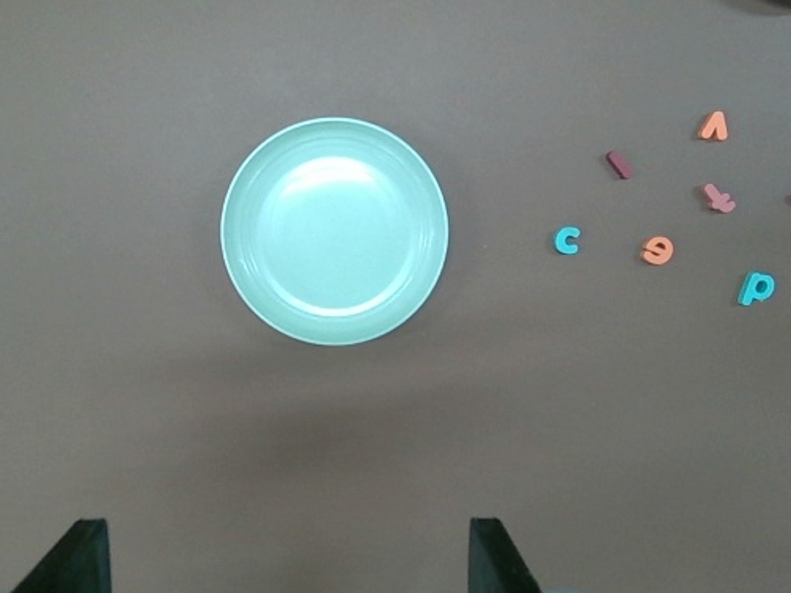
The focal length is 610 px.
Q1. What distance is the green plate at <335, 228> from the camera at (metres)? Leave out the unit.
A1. 0.549

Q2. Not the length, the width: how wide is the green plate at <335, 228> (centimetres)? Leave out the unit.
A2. 19.8

